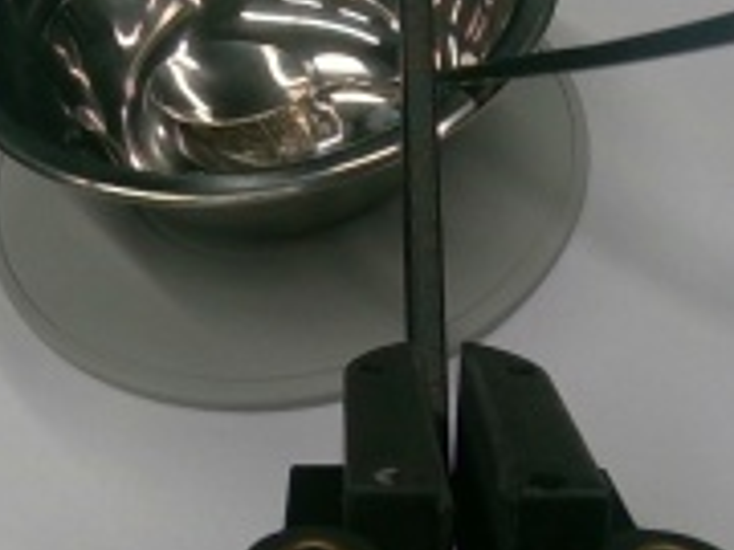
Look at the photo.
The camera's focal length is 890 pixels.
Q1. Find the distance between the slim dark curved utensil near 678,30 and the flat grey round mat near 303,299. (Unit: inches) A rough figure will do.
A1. 4

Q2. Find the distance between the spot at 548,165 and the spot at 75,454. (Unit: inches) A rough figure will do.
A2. 5

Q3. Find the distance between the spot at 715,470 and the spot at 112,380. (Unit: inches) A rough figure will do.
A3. 5

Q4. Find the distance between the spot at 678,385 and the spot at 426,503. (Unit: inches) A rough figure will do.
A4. 5

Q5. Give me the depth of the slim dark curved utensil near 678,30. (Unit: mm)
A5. 141

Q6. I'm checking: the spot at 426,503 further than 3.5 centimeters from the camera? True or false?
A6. true

